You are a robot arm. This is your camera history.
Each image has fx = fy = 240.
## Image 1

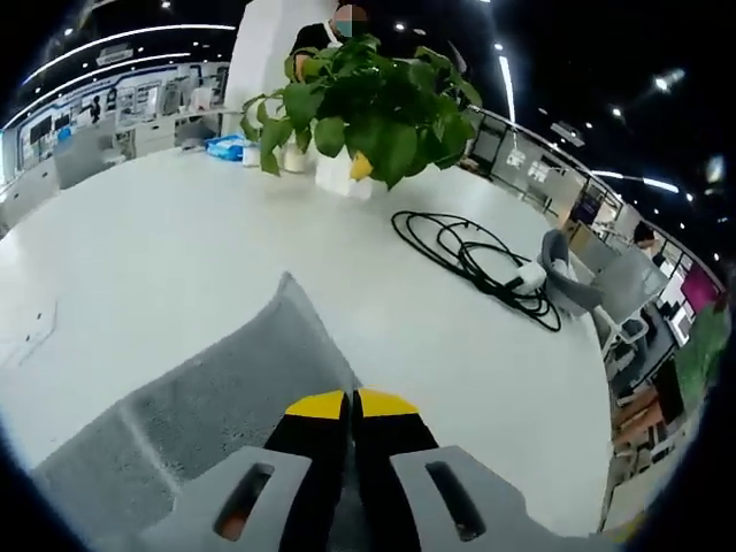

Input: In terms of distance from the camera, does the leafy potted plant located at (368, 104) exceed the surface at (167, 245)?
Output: yes
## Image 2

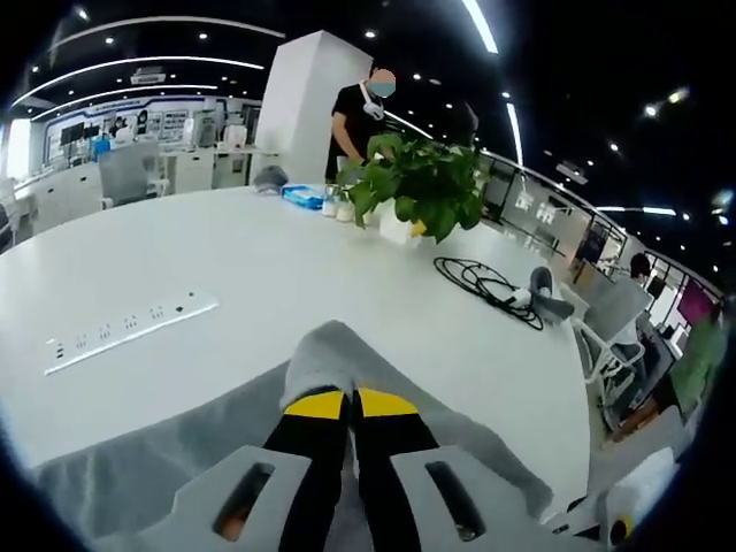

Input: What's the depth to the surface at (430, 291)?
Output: around 45.9 cm
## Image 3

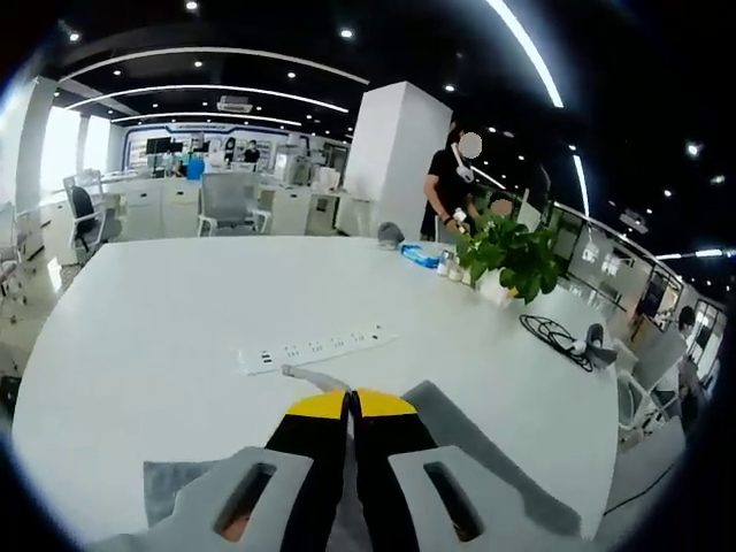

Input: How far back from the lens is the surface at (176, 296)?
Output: around 40.0 cm
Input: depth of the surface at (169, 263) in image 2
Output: around 31.8 cm
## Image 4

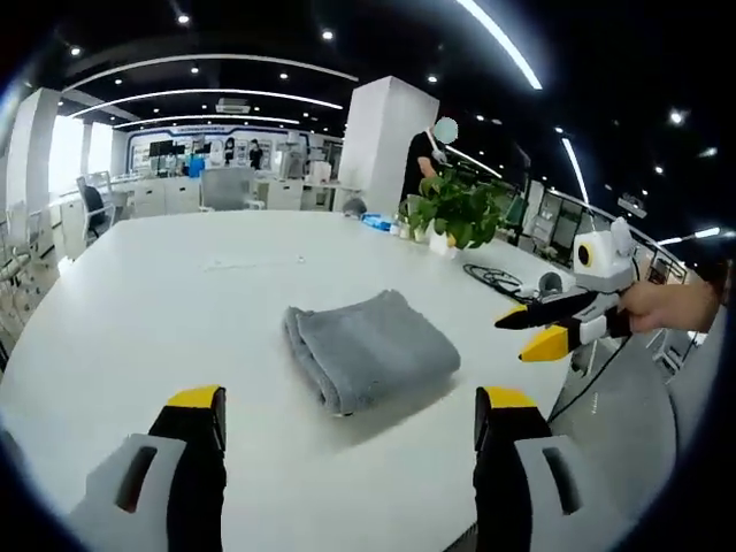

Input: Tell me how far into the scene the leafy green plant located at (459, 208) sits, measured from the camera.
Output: around 73.9 cm
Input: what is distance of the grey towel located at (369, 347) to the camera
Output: around 27.8 cm
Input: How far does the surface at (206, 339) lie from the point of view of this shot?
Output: around 27.6 cm
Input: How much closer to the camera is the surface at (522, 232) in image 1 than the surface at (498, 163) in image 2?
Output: 421.8 cm
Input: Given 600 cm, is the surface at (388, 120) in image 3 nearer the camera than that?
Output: yes
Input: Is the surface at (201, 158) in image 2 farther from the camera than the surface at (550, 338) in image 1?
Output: yes
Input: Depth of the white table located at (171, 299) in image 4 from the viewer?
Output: around 32.9 cm
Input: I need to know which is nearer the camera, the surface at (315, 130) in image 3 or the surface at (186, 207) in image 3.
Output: the surface at (186, 207) in image 3
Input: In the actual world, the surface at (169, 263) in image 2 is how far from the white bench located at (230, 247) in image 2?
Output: around 12.6 cm
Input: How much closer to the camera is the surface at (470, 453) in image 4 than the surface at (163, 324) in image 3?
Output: 12.8 cm
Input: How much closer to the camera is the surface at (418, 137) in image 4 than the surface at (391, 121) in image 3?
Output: 126.4 cm
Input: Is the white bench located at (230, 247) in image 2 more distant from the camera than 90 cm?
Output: no
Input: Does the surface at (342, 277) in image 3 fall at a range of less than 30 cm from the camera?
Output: no
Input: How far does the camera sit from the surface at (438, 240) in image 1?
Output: around 36.0 cm
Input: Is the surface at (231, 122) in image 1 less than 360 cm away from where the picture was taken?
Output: yes
